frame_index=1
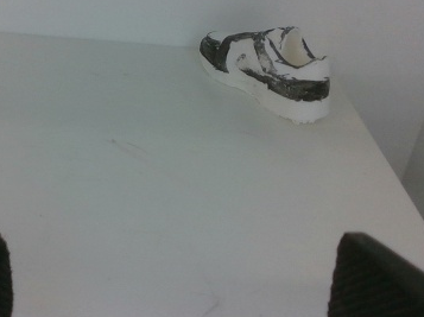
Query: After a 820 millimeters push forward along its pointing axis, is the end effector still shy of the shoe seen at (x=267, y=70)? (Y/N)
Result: N
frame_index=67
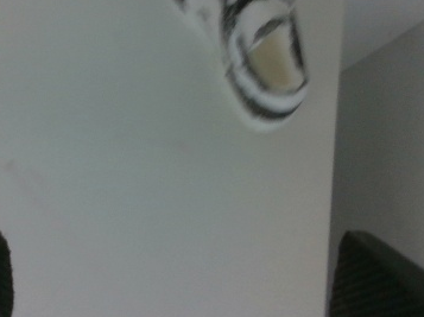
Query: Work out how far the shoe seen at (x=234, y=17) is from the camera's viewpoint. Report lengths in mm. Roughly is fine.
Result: 345 millimeters
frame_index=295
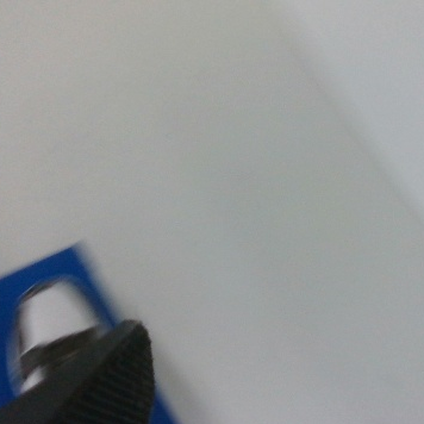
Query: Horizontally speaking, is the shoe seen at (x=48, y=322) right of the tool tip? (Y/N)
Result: N
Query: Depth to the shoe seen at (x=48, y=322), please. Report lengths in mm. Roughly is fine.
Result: 372 millimeters
